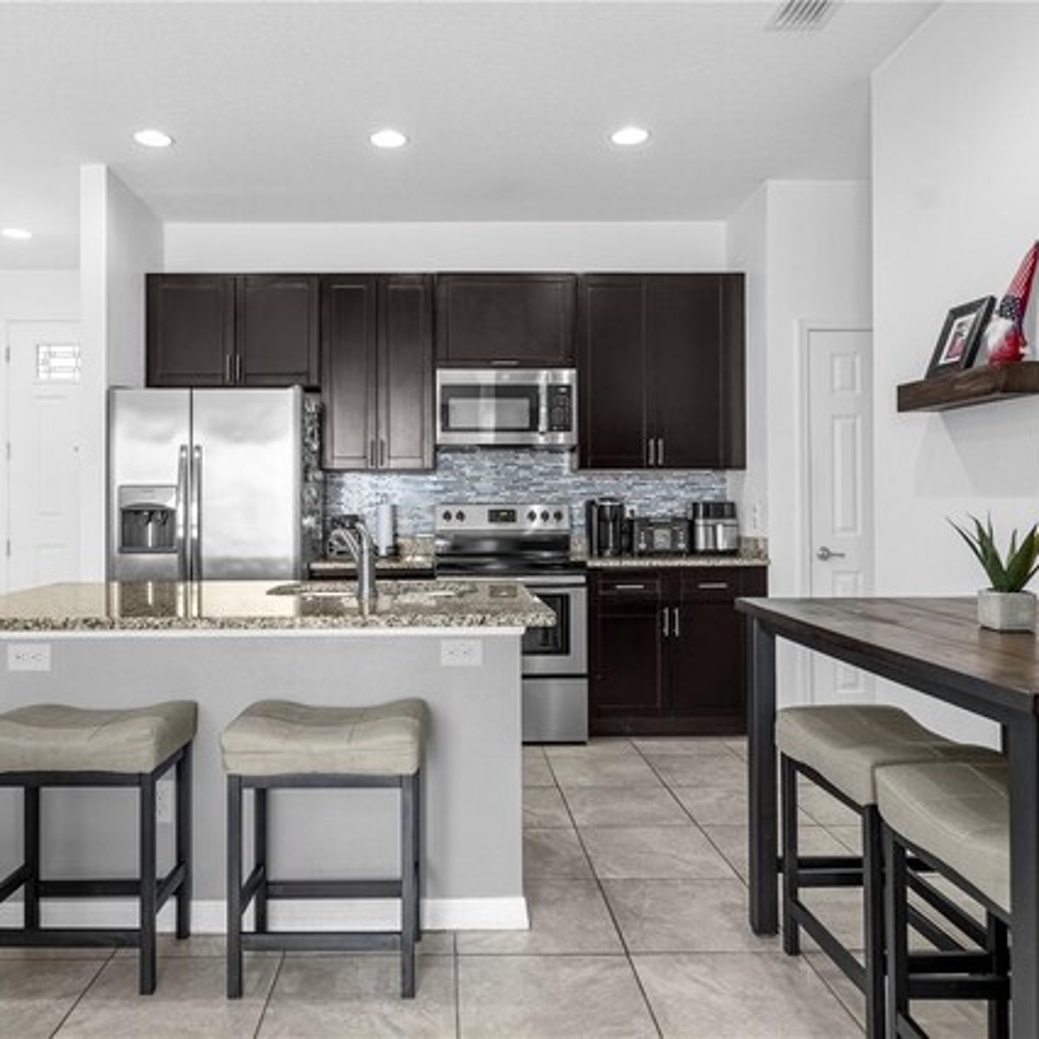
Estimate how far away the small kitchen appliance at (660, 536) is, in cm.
501.6
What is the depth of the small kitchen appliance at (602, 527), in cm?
503.1
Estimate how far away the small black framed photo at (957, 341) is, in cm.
279.3
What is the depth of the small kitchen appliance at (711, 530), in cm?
499.2
